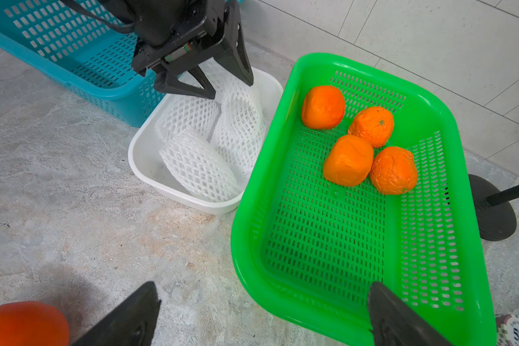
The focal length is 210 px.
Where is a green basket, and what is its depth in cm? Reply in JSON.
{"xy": [320, 237], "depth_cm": 31.6}
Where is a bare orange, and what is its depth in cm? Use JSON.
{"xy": [371, 126], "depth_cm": 35.6}
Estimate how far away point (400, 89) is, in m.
0.364
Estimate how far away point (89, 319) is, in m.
0.240
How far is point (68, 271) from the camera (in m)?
0.256
